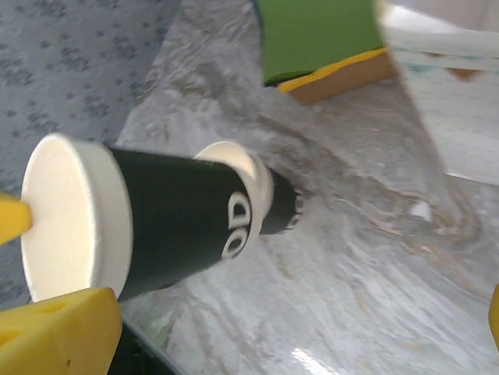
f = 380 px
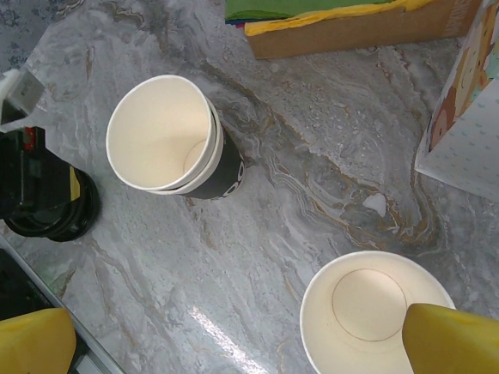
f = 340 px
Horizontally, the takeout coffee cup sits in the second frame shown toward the right.
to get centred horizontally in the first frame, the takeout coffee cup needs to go right.
